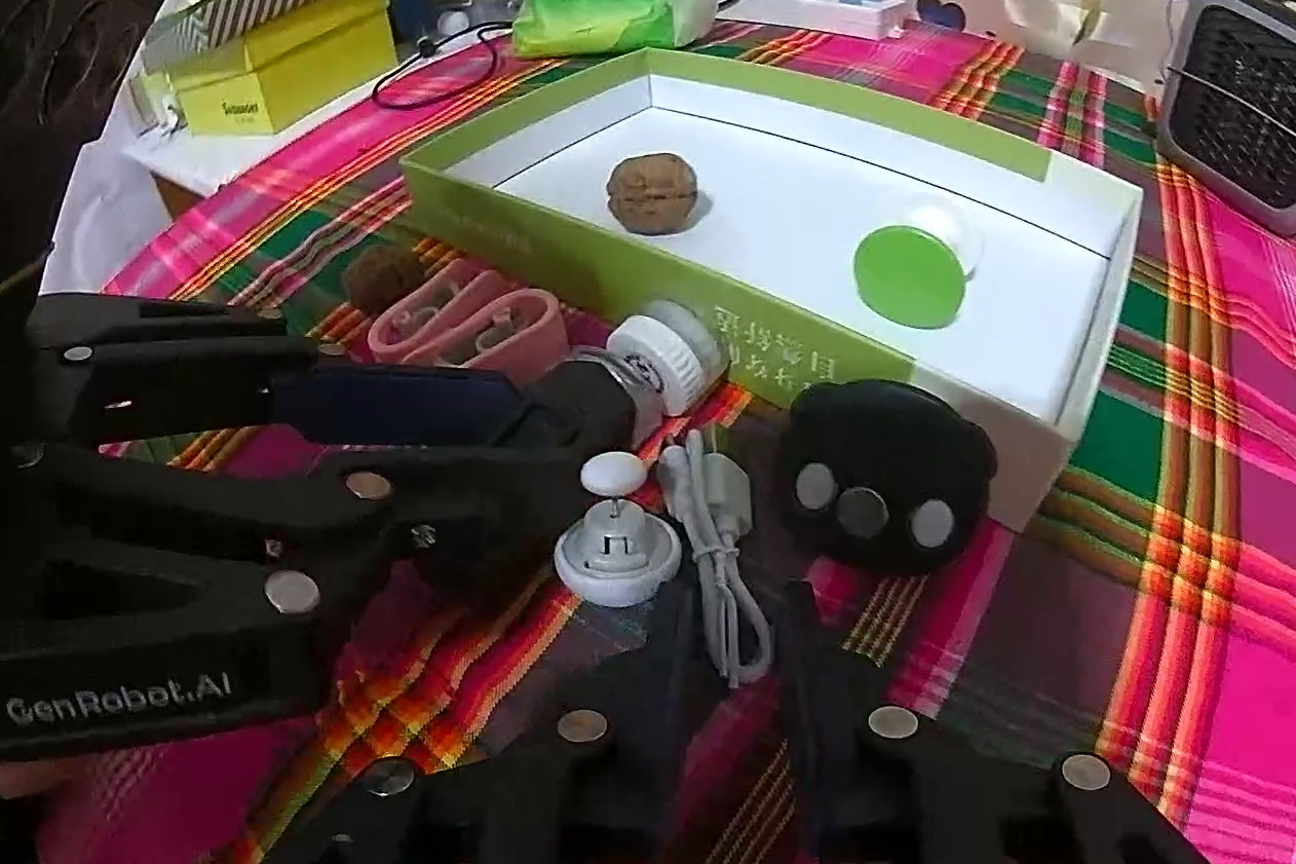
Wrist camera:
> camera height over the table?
4.9 in
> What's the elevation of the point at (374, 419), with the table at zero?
1.3 in
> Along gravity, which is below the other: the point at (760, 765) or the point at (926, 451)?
The point at (760, 765)
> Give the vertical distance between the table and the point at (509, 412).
0.8 in
